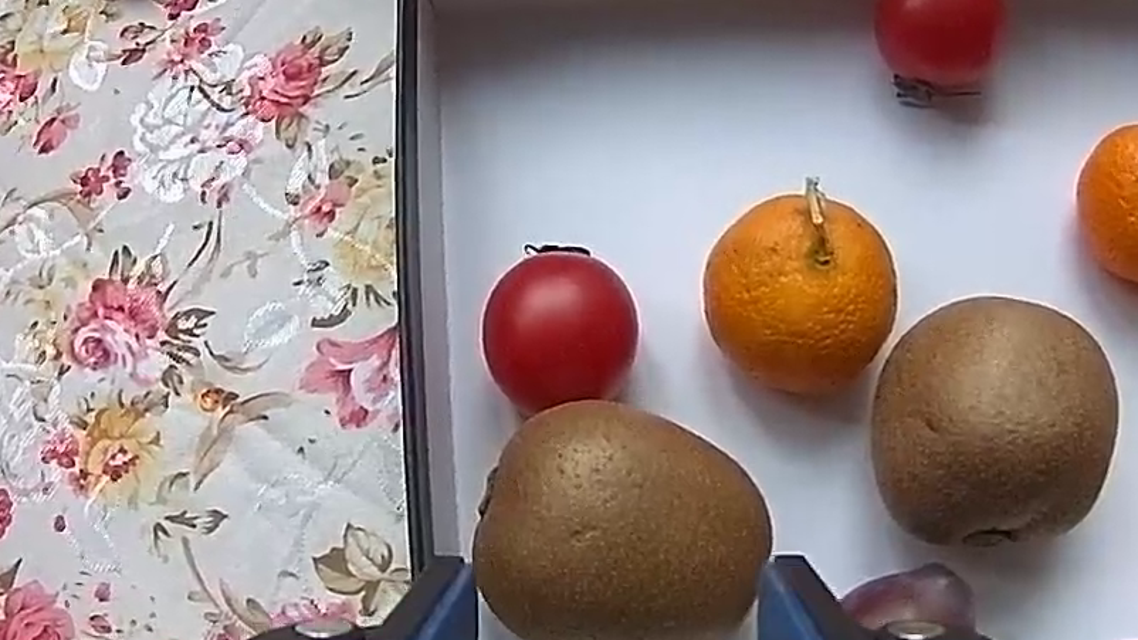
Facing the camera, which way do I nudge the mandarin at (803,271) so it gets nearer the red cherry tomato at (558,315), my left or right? Right.
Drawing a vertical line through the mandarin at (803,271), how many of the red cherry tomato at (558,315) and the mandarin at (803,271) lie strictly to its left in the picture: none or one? One.
